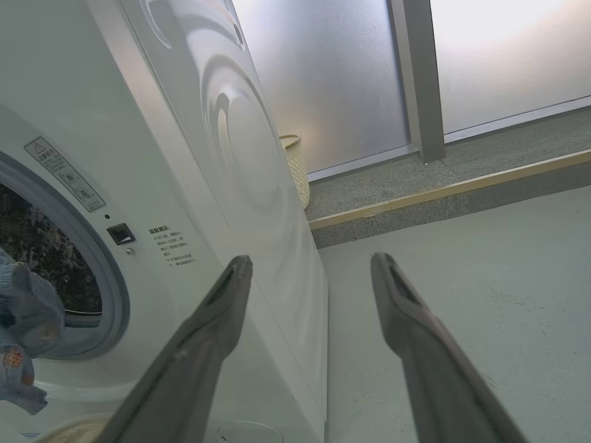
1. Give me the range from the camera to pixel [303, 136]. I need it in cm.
I'd estimate 123.5 centimeters.
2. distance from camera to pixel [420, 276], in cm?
It's roughly 78.9 centimeters from the lens.
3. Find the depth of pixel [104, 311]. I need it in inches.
It's about 15.2 inches away.
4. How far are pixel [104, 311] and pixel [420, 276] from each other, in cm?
Best guess: 69.8 centimeters.
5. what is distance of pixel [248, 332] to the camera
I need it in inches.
Roughly 14.0 inches from the viewpoint.
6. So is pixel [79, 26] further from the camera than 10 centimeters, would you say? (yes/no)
yes
